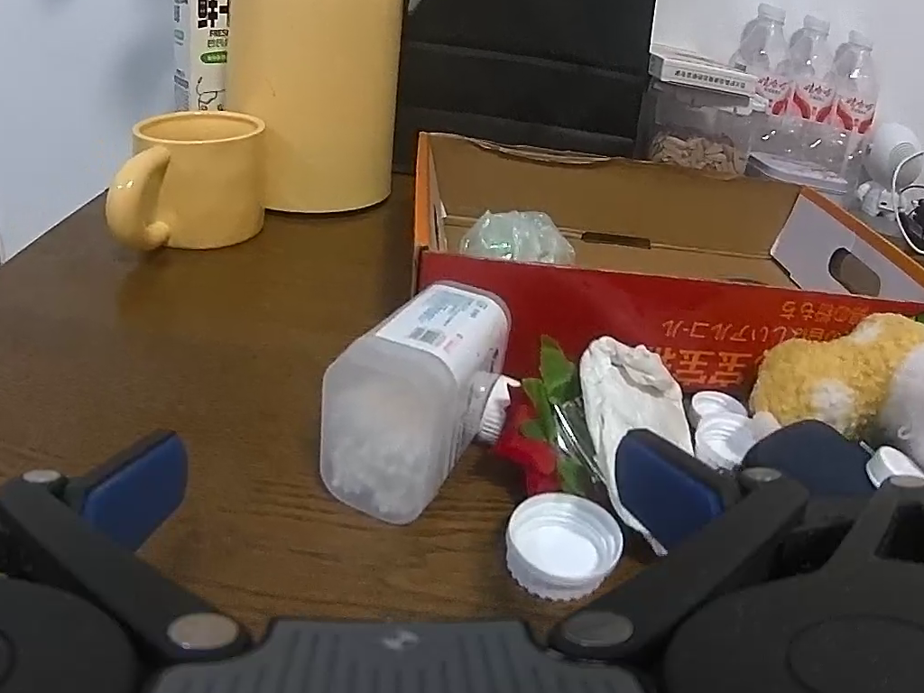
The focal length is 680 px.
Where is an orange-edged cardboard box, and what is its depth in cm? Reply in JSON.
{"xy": [711, 296], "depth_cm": 29.4}
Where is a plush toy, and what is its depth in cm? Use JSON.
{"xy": [891, 377], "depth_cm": 24.7}
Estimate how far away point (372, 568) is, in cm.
21.9
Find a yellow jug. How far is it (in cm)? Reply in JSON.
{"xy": [315, 35], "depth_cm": 47.2}
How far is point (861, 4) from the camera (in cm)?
63.0
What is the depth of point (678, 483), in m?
0.111
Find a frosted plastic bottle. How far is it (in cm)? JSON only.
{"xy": [405, 398], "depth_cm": 22.1}
